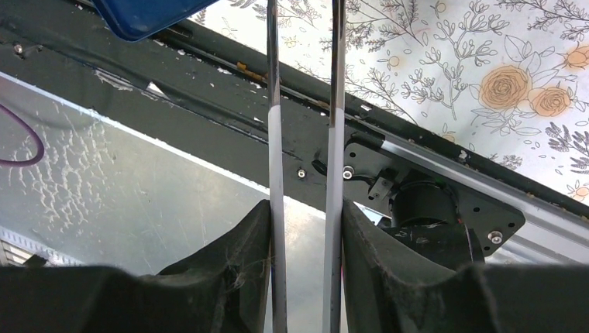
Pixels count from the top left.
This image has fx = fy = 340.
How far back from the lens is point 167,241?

about 514 mm

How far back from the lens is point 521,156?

about 308 mm

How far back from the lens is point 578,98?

about 269 mm

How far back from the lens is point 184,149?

about 410 mm

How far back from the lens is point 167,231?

about 501 mm

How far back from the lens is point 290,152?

about 371 mm

